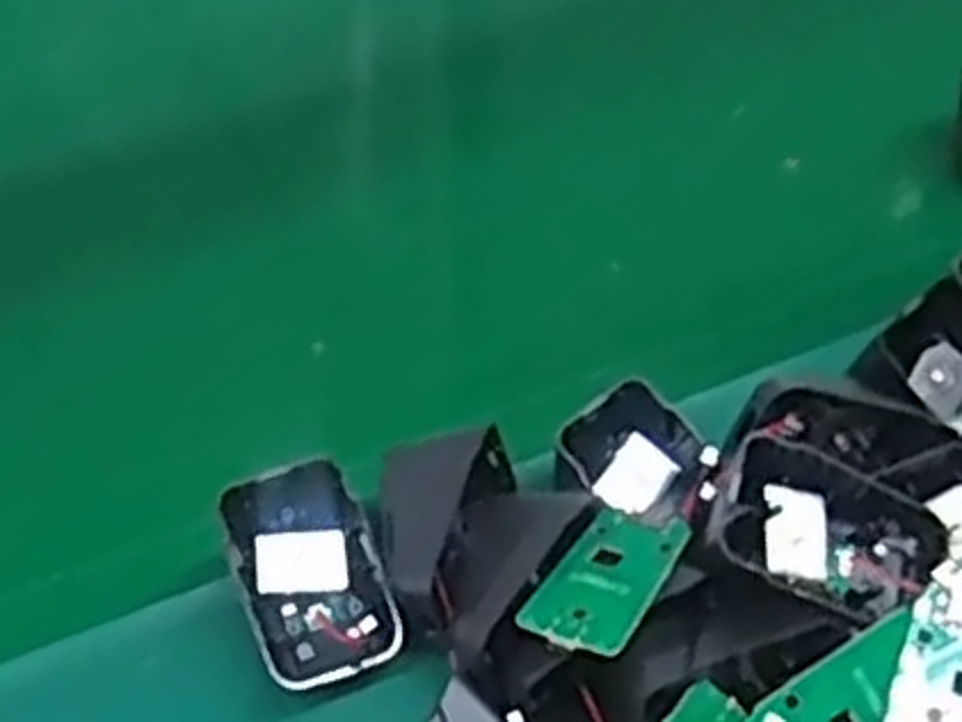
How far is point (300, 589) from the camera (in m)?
0.412
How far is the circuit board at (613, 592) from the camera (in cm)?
39.5
